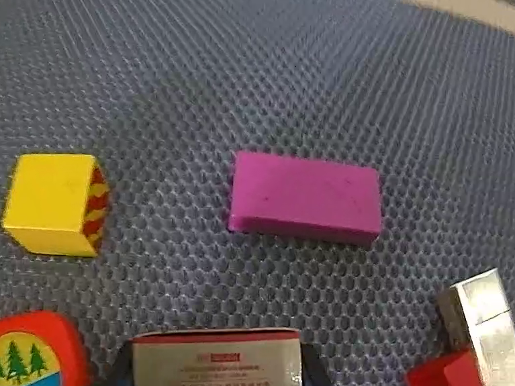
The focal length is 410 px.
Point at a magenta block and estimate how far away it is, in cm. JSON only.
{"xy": [305, 199], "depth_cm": 15.2}
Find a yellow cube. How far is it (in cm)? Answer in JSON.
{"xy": [52, 205], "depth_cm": 14.0}
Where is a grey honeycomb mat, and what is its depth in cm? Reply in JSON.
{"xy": [290, 60], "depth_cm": 19.6}
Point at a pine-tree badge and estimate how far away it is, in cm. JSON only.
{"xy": [19, 384], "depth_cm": 12.8}
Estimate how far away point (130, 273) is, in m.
0.16
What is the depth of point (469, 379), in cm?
12.6
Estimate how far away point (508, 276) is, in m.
0.16
